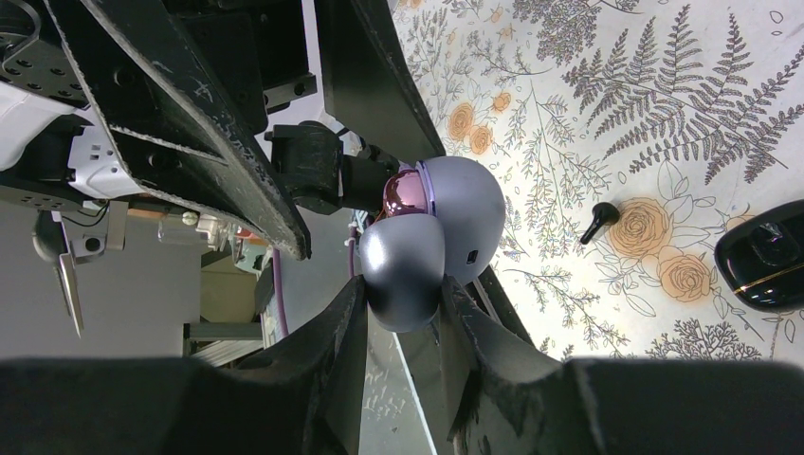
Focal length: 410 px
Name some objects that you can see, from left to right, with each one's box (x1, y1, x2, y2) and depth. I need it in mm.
1. small black earbud: [580, 202, 620, 245], 265 mm
2. black computer mouse: [715, 200, 804, 312], 188 mm

